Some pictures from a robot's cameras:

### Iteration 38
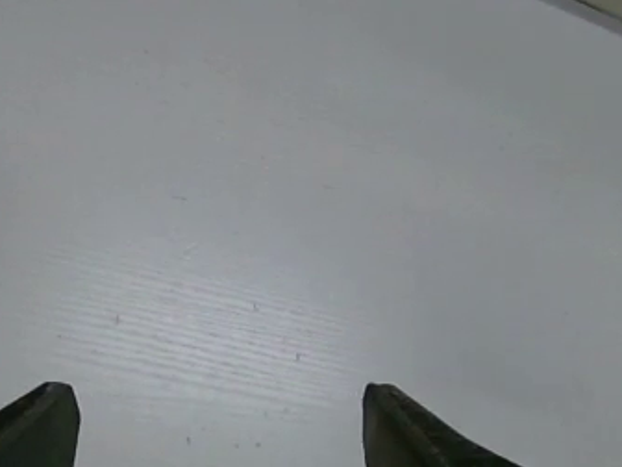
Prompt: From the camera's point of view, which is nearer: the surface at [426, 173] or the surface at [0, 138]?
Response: The surface at [0, 138]

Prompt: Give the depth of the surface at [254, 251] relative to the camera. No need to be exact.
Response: 18 in


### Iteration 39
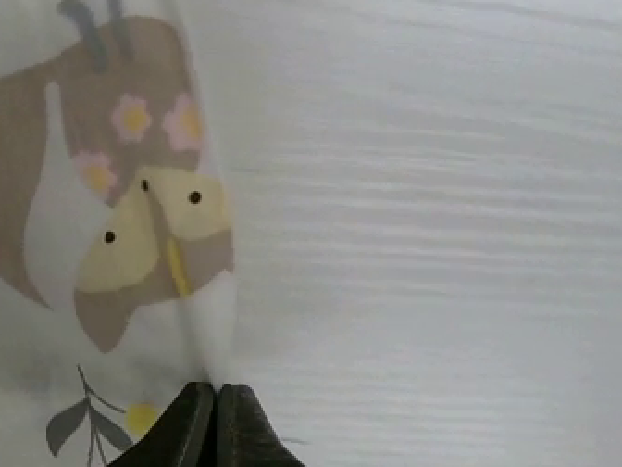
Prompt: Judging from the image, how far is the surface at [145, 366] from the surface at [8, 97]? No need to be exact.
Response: 2 in


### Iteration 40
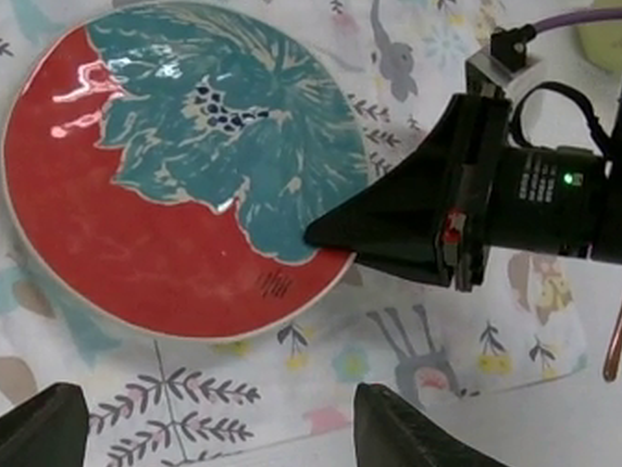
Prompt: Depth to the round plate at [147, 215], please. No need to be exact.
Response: 17 in

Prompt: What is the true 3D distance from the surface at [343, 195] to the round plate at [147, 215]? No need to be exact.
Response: 5 in


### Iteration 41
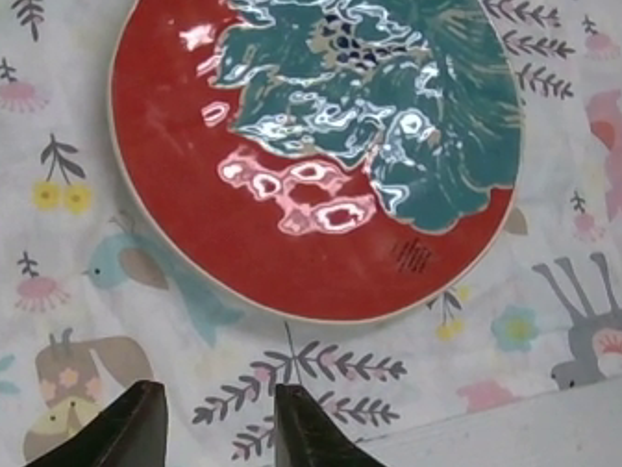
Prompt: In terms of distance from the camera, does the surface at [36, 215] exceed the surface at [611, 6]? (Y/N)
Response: N

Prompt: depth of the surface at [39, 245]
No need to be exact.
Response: 13 in


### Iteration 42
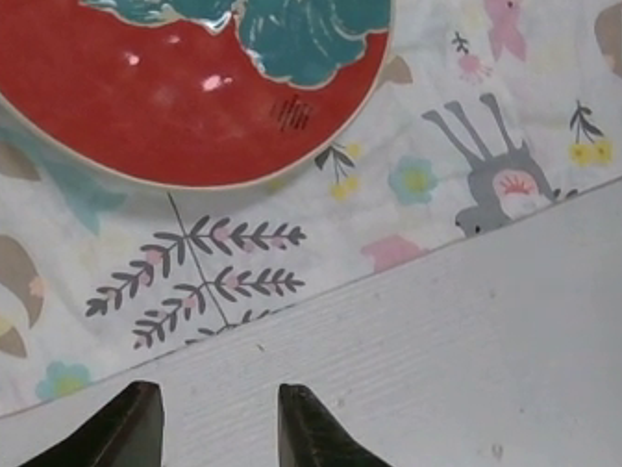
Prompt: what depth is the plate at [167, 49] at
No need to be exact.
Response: 14 in

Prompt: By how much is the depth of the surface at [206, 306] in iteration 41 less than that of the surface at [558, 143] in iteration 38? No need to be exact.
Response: 11 in

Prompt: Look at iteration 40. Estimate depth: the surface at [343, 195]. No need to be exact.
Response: 19 in

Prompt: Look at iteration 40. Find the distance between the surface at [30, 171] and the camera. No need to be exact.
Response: 15 in

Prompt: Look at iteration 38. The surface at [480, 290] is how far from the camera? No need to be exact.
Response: 21 in

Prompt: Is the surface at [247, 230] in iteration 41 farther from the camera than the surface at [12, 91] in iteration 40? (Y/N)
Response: N

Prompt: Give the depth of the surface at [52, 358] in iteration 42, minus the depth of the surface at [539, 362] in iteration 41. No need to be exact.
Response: -3 in

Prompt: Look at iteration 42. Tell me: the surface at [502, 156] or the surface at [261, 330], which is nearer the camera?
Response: The surface at [261, 330]

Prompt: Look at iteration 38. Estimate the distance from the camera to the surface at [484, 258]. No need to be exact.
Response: 22 in

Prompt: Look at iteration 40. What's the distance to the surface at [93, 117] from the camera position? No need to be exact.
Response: 17 in

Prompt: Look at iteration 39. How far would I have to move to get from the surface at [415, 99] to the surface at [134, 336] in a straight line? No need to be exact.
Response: 3 in

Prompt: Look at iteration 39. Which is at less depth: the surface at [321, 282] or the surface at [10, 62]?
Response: The surface at [10, 62]

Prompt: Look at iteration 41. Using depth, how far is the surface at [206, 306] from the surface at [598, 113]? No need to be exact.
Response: 10 in

